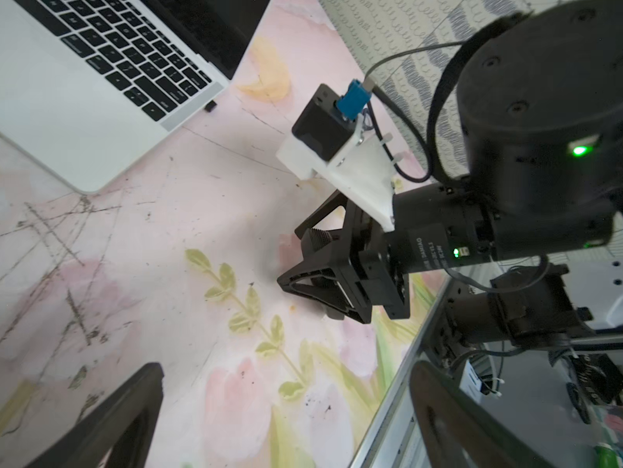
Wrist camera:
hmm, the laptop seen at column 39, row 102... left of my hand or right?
left
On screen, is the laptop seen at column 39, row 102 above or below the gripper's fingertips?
above
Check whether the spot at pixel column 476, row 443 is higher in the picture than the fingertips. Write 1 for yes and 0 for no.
0
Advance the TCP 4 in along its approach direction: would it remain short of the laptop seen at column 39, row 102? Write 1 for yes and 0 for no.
1
